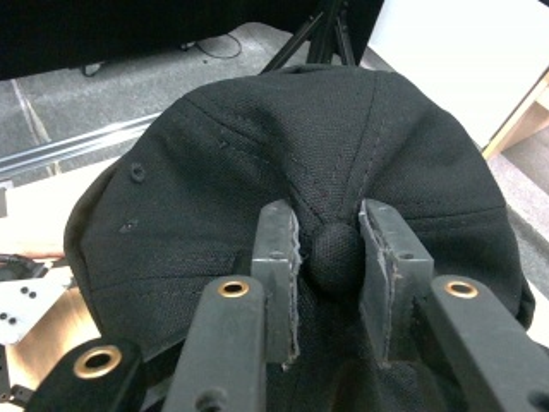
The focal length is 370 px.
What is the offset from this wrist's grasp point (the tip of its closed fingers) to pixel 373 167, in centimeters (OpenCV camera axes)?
(1.8, -1.9, 1.0)

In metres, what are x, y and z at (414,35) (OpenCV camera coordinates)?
(0.571, -0.696, 1.482)

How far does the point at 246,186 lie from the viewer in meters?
0.138

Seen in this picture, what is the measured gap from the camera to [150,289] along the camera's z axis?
5.23 inches

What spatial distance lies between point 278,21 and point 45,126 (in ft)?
3.626

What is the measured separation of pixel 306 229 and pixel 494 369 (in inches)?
2.53

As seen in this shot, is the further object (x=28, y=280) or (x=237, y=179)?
(x=28, y=280)

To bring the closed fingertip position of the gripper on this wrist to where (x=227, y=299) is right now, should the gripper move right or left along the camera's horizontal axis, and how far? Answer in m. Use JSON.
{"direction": "left", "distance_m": 0.024}

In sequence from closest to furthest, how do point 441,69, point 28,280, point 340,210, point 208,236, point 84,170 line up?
point 340,210 < point 208,236 < point 28,280 < point 84,170 < point 441,69

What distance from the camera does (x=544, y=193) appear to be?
56.43 inches

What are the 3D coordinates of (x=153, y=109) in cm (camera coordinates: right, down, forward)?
(-47.0, -37.9, 148.1)

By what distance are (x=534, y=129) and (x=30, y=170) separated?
6.501 ft

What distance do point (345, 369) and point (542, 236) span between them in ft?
5.047

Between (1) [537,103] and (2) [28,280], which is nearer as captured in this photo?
(2) [28,280]

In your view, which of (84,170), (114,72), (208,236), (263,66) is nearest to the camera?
(208,236)

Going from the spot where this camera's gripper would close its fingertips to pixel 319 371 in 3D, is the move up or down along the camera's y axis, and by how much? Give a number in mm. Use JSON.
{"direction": "down", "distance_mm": 42}

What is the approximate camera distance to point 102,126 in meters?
1.397

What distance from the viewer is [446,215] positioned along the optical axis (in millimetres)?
126

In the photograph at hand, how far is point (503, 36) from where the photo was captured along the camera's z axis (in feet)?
3.921

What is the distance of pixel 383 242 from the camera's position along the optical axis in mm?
84

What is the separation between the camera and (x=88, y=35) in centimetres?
137.9

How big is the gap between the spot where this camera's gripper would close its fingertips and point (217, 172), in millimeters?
53

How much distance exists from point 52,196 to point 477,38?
4.585 ft

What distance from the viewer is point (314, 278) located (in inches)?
4.05

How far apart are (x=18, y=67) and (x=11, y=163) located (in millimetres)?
368

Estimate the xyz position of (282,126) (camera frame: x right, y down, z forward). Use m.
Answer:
(0.003, -0.028, 0.129)

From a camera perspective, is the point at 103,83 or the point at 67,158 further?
the point at 103,83
